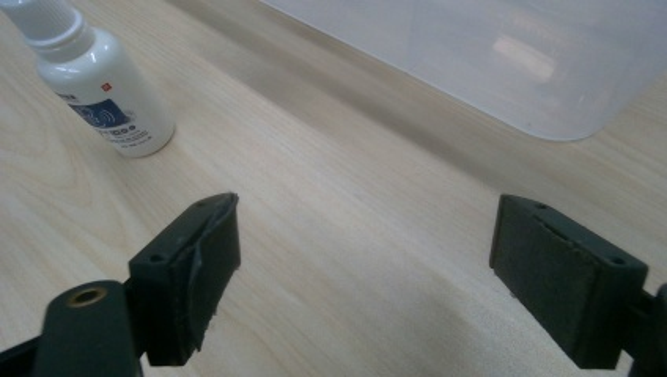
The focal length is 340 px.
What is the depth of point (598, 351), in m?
0.066
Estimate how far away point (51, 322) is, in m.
0.053
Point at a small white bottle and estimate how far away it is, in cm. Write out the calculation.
Location: (87, 69)
Opposite edges: (60, 95), (115, 39)
Span in the image = √((115 − 60)² + (95 − 39)²) = 78 px
True span ≈ 2.9 cm
Depth = focal length × true span ÷ span in the image = 340 × 2.9 ÷ 78 = 12.6 cm
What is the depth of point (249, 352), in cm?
12.2
